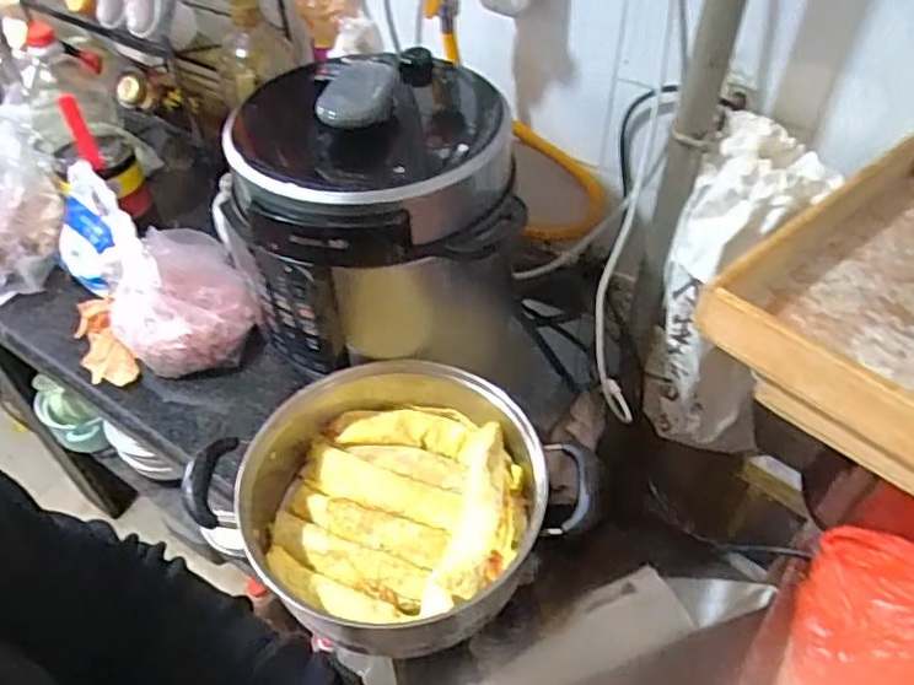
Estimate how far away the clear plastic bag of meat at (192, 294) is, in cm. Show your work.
Edge pixels: (179, 229), (179, 378)
Actual span ~ 17.0 cm
Span in pixels = 378 - 229 = 149 px
Focal length ~ 700 px
Depth = focal length * actual span / span in pixels = 700 * 17.0 / 149 = 79.9 cm
